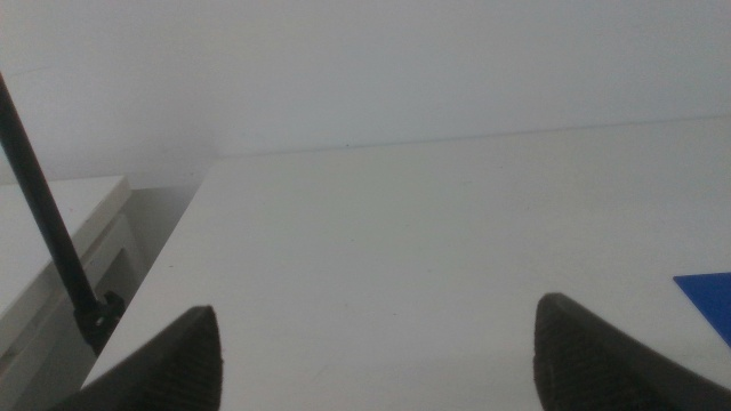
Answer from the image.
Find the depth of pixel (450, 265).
16 inches
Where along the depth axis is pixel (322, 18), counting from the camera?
22 inches
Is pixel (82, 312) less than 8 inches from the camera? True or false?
False
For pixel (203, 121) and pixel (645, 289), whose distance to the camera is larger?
Pixel (203, 121)
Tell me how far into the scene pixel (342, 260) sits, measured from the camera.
17 inches
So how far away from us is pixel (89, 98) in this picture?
24 inches
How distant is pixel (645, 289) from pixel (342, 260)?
9 inches
